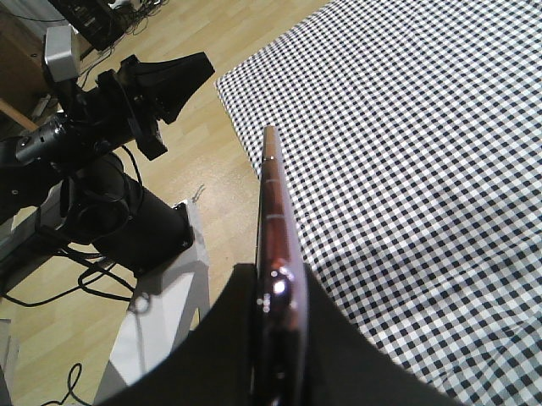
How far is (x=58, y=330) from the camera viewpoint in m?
1.777

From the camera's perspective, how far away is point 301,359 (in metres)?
0.093

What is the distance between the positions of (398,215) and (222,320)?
702 millimetres

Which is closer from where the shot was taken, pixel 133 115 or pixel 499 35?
pixel 133 115

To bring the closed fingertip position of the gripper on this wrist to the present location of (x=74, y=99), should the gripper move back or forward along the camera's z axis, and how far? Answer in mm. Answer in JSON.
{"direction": "forward", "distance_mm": 272}

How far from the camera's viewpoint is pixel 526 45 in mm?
825

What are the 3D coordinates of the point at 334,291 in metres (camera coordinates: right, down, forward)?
(0.103, 0.173, 0.711)

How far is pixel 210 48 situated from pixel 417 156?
2.025 metres

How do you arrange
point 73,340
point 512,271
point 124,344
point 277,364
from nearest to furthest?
point 277,364 → point 124,344 → point 512,271 → point 73,340

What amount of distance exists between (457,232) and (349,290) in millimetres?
199

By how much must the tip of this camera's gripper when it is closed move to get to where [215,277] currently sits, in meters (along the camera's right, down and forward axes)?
(-0.213, 0.294, 1.424)

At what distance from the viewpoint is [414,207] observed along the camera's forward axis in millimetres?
739

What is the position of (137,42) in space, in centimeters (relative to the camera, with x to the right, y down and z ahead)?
(-99.4, -107.9, 308.1)

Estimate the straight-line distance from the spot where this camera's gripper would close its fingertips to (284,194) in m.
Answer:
0.030

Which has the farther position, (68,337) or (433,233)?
(68,337)

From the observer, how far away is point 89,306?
69.72 inches

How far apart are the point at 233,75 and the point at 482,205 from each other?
84.7 cm

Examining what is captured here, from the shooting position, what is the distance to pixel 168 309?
20.65 inches

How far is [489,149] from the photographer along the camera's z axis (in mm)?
735

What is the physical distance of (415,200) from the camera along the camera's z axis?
0.746 metres

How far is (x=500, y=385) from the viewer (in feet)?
1.620

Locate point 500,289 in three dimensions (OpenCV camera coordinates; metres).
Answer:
(0.319, 0.141, 0.595)

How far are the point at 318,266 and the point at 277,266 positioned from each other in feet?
2.209

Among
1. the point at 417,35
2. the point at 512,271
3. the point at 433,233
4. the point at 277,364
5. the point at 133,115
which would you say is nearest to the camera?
the point at 277,364

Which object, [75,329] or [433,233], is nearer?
[433,233]

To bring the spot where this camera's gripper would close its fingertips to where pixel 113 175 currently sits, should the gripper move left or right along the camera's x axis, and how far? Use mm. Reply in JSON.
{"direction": "left", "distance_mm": 169}

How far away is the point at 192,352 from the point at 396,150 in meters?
0.800
